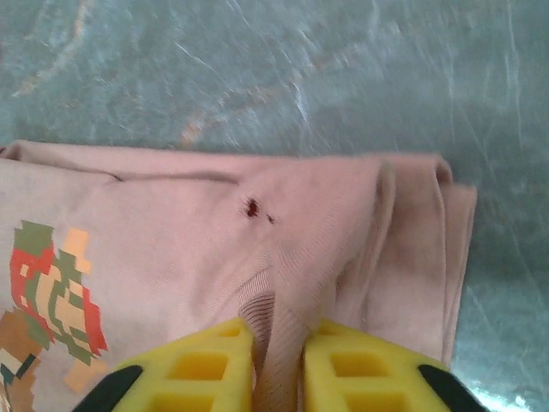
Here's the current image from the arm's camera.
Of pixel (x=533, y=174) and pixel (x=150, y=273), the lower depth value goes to pixel (x=533, y=174).
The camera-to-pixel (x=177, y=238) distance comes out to 149mm.
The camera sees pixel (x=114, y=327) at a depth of 166mm.
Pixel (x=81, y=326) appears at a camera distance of 180mm.
